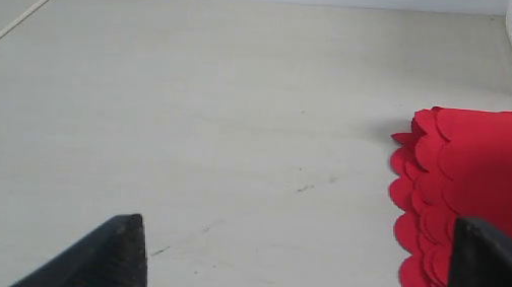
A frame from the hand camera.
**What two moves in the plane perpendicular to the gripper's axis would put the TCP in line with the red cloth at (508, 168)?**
14.5 centimeters right and 8.4 centimeters down.

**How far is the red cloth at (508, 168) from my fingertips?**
27.3 centimeters.

